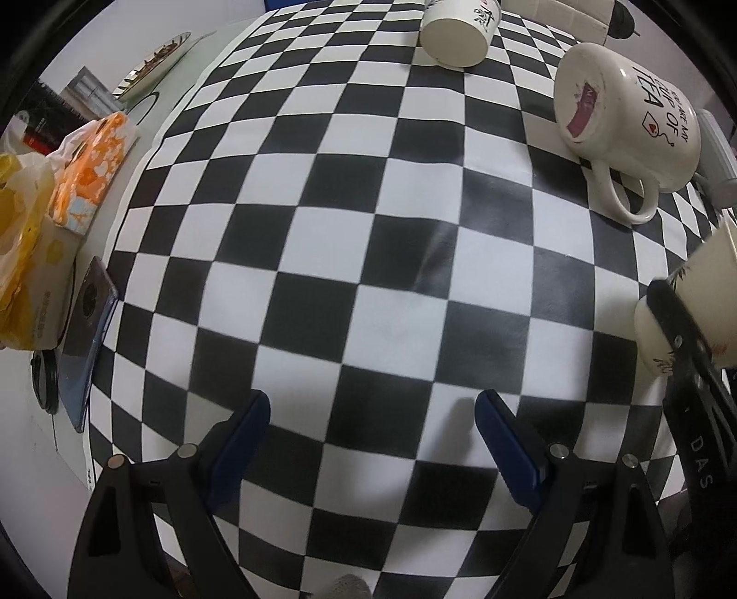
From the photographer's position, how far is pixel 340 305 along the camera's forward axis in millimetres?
136

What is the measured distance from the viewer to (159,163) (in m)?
0.173

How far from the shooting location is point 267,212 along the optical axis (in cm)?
14.9

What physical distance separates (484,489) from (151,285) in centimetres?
23.6

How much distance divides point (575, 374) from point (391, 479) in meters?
0.109

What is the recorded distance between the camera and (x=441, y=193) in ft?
0.463

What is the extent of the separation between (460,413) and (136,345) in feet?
0.676

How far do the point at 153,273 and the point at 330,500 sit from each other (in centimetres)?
18.2

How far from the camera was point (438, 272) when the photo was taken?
0.134m

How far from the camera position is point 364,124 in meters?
0.155

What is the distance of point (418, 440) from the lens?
0.401ft

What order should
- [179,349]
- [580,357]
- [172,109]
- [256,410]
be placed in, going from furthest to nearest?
1. [172,109]
2. [179,349]
3. [580,357]
4. [256,410]

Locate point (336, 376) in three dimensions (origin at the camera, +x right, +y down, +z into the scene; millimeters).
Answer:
(-16, 30, 131)

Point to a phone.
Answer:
(87,341)

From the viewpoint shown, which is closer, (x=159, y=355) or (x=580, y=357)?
(x=580, y=357)

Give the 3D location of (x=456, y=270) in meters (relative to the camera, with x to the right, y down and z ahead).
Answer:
(0.042, -0.021, 0.134)

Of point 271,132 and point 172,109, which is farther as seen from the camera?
point 172,109

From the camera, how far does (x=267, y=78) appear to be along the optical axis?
0.581 feet
